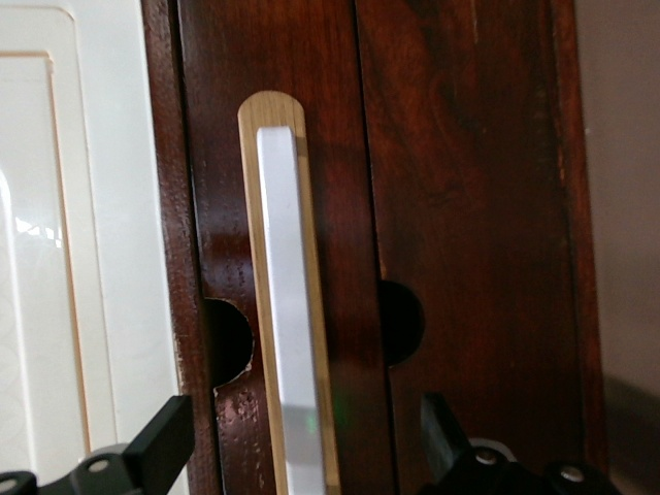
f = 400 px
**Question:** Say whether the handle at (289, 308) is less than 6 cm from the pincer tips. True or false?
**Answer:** True.

